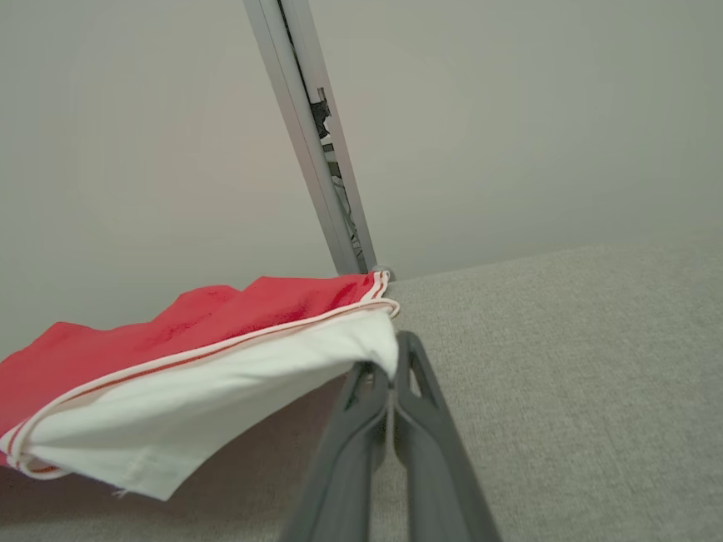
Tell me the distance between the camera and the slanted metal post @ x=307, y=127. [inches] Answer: 22.4
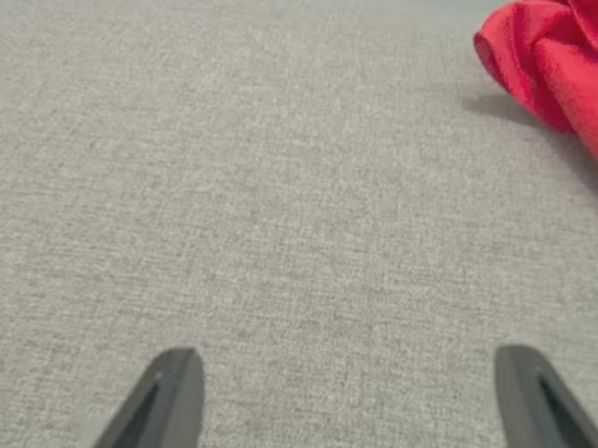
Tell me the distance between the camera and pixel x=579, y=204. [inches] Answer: 9.6
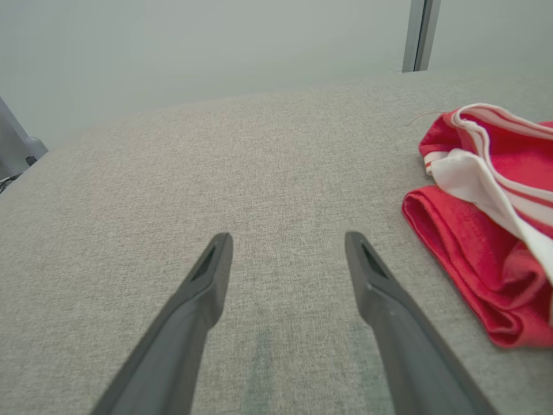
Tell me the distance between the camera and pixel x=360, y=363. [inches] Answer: 4.9
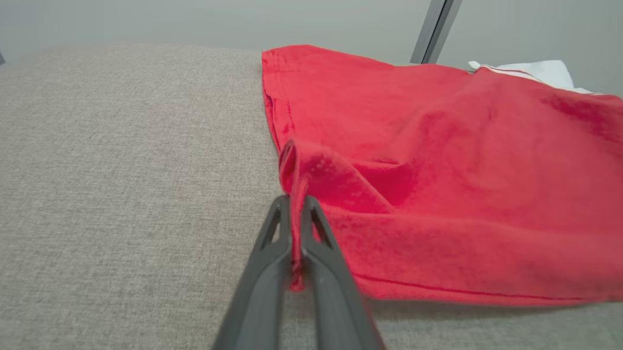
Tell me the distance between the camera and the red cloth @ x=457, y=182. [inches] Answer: 7.4
